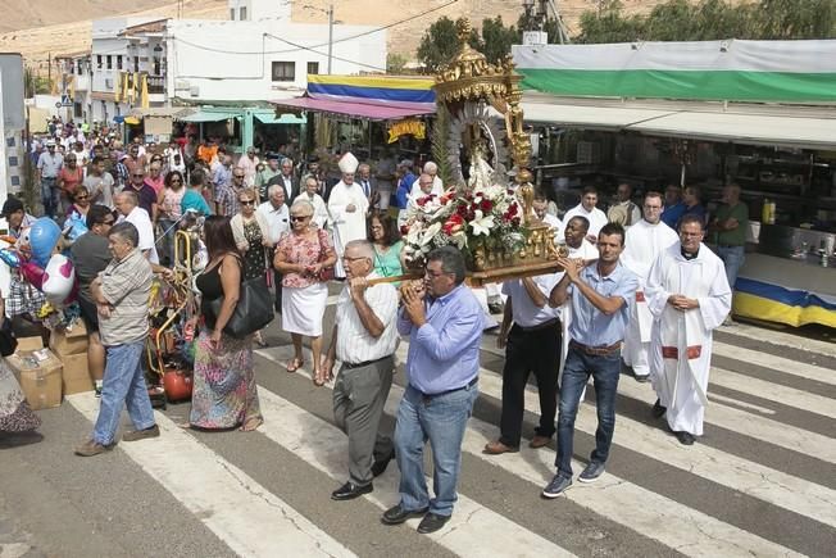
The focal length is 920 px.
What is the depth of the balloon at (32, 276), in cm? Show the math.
Edges: (20, 266), (44, 280)
Actual size ~ 26.6 cm
Size in pixels = sqrt((44 - 20)**2 + (280 - 266)**2) = 28 px
Depth = focal length * actual size / size in pixels = 920 * 26.6 / 28 = 874.0 cm
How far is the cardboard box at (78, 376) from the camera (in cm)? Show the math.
Edges: (71, 354), (78, 393)
Actual size ~ 34.9 cm
Size in pixels = sqrt((78 - 71)**2 + (393 - 354)**2) = 40 px
Depth = focal length * actual size / size in pixels = 920 * 34.9 / 40 = 802.7 cm
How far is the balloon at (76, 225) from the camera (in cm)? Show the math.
Edges: (73, 211), (73, 242)
Actual size ~ 31.2 cm
Size in pixels = 242 - 211 = 31 px
Depth = focal length * actual size / size in pixels = 920 * 31.2 / 31 = 925.9 cm
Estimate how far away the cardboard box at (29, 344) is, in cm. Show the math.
Edges: (16, 346), (43, 343)
Actual size ~ 25.2 cm
Size in pixels = sqrt((43 - 16)**2 + (346 - 343)**2) = 27 px
Depth = focal length * actual size / size in pixels = 920 * 25.2 / 27 = 858.7 cm
